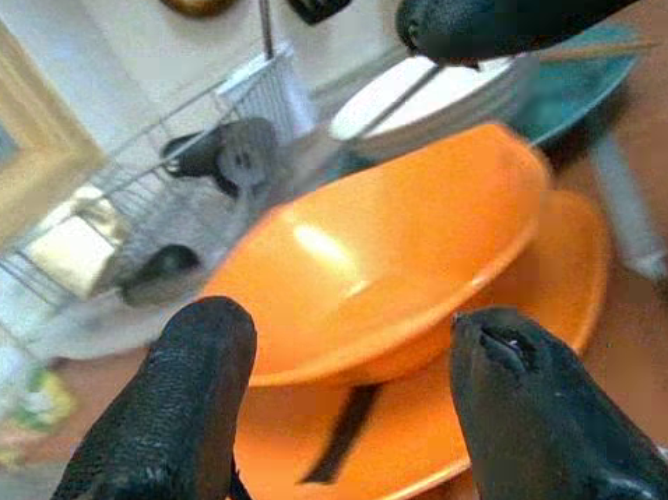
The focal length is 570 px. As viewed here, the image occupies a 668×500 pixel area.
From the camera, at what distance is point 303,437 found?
253 millimetres

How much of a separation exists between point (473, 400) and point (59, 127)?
0.762 metres

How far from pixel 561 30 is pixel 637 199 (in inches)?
7.38

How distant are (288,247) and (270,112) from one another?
0.336 metres

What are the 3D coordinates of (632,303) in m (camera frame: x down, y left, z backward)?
(0.023, -0.128, -0.248)

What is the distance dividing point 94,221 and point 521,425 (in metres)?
0.532

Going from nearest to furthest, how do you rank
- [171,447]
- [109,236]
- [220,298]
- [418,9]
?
[171,447], [220,298], [418,9], [109,236]

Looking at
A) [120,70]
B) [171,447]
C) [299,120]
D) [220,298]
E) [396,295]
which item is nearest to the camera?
[171,447]

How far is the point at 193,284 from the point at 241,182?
0.161 metres

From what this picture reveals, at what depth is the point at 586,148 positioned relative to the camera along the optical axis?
36.5cm

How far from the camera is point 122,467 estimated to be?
0.057 metres

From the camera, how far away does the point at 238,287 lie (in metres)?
0.323

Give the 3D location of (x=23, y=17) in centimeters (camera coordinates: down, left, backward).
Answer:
(-30.1, 40.1, -71.5)

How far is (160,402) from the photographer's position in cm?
6.5

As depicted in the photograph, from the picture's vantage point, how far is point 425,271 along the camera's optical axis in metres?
0.321

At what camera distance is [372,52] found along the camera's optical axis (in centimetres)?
79.0

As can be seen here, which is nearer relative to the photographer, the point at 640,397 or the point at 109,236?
the point at 640,397

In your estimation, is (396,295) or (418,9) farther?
(396,295)

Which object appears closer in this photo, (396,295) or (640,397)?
(640,397)

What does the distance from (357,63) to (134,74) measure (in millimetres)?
344

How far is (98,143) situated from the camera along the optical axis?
0.768 meters

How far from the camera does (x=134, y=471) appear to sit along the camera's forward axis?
56 millimetres

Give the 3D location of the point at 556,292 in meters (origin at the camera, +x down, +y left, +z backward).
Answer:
(0.019, -0.096, -0.249)
